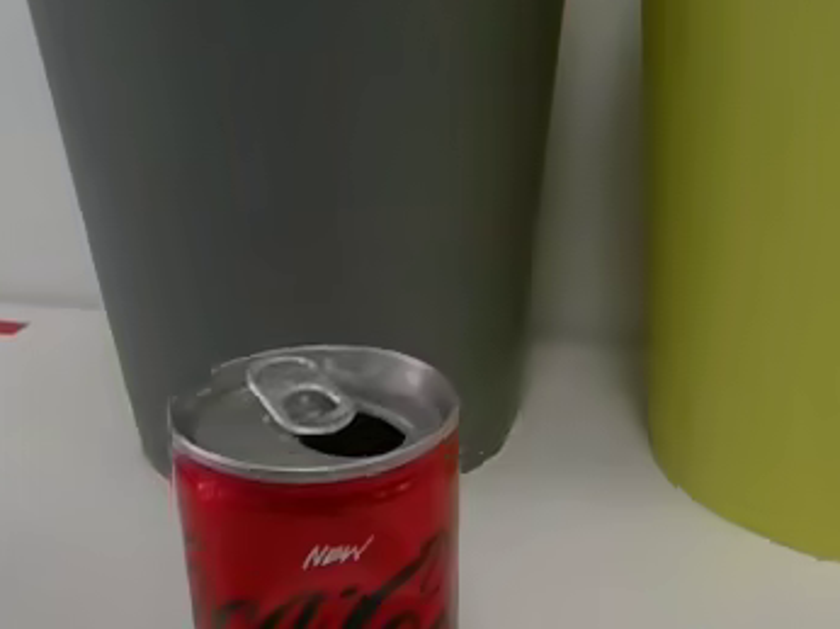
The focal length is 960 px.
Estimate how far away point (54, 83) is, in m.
0.306
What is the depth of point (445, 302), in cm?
31.4
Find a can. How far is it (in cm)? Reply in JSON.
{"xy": [316, 528], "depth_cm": 15.2}
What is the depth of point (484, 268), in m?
0.319
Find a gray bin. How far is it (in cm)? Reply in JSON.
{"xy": [280, 42], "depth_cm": 25.9}
